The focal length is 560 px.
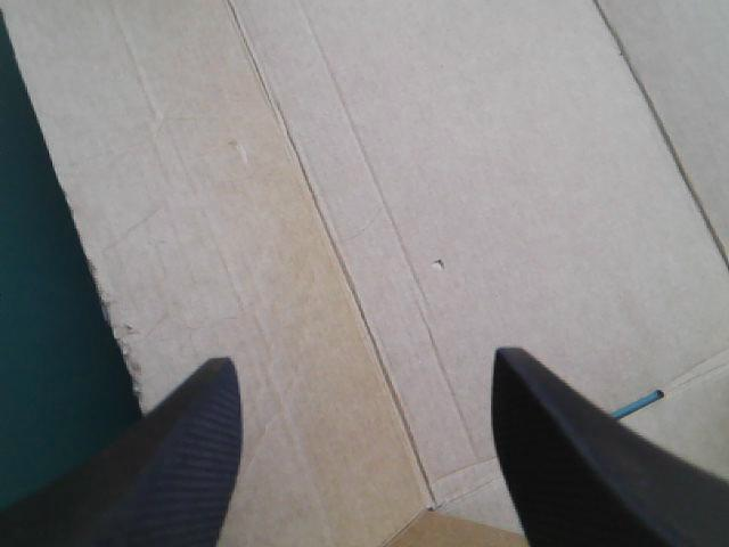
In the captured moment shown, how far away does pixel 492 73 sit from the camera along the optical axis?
281 millimetres

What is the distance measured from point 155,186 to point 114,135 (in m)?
0.024

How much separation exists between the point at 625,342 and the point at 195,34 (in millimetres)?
240

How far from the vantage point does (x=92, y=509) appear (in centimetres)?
6.7

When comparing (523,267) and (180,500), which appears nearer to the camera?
(180,500)

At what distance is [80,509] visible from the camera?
6.7 cm

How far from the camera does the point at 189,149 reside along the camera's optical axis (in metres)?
0.225

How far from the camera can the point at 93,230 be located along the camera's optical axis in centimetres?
18.8

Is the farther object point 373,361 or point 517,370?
point 373,361

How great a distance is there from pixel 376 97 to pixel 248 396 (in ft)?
0.494

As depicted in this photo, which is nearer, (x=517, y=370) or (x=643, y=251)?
(x=517, y=370)

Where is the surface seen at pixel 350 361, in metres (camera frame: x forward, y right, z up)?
(0.227, -0.004, -0.047)

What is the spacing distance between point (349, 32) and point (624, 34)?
0.145m

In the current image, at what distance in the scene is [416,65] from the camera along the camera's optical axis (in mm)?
275

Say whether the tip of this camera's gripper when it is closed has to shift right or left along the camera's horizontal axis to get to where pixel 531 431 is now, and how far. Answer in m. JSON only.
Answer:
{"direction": "right", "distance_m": 0.027}

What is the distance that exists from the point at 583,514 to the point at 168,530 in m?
0.057

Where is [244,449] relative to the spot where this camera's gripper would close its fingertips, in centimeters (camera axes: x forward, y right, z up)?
(6.6, -4.0, -3.5)

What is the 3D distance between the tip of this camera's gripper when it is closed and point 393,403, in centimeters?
12.0

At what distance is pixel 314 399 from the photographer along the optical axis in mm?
211

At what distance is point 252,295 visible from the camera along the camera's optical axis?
0.210 metres

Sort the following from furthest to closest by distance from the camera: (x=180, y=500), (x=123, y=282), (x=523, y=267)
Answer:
(x=523, y=267)
(x=123, y=282)
(x=180, y=500)

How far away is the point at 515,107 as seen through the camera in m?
0.278

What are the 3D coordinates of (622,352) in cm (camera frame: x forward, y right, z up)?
(25.8, 11.9, -4.9)

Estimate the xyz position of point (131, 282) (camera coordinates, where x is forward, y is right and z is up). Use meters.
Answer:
(0.187, -0.076, -0.012)

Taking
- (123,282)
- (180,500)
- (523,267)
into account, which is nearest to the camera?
(180,500)

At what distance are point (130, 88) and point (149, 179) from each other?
4.2cm

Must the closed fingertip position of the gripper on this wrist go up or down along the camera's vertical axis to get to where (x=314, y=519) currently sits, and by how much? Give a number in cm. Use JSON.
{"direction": "down", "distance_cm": 6.1}
